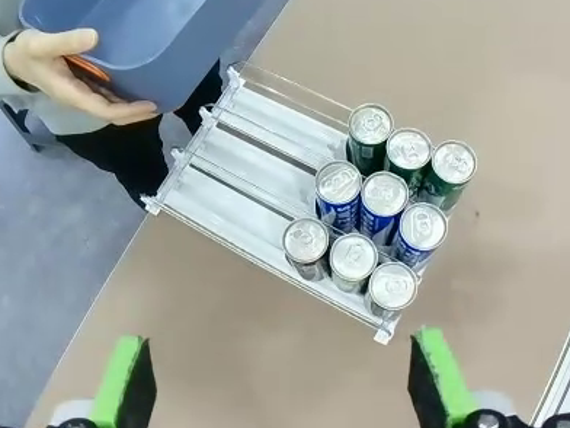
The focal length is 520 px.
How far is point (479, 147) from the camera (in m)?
0.71
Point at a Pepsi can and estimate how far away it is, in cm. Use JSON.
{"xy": [386, 194], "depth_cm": 55.8}
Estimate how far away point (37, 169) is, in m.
1.81
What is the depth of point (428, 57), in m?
0.77
